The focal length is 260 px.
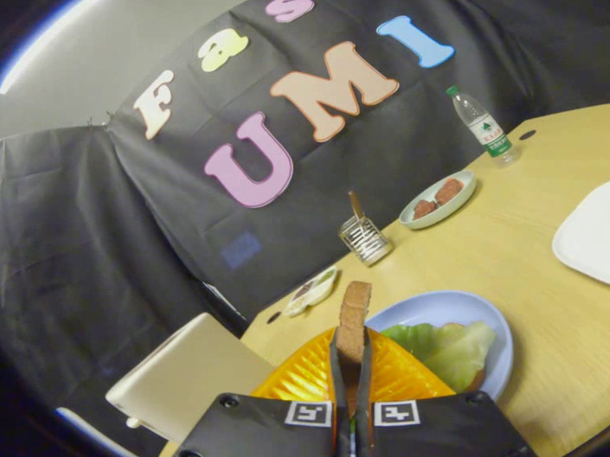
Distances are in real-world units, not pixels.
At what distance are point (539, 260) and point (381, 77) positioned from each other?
846mm

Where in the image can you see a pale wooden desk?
(606, 346)

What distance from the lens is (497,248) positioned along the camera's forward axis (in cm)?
26.2

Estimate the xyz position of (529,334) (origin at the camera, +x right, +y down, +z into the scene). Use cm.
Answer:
(16.6, 9.7, 13.0)

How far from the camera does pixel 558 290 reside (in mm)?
135

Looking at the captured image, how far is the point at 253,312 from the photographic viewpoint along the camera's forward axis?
987mm

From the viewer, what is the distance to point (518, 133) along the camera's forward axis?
21.49 inches

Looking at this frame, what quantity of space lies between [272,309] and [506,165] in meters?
0.81

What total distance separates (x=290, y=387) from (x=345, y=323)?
0.05 meters

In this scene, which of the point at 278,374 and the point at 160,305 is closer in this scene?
the point at 278,374

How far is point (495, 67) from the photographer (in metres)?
0.58

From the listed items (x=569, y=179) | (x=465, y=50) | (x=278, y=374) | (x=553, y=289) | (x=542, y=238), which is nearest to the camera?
(x=278, y=374)

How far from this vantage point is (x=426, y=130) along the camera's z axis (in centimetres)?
74.7

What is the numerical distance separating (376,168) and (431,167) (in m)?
0.19

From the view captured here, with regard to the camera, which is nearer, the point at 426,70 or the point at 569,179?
the point at 569,179

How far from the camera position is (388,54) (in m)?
0.70

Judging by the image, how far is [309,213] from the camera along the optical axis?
893 mm

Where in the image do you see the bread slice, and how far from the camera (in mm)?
(354, 321), 121 mm

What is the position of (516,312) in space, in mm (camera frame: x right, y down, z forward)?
(176, 86, 161)
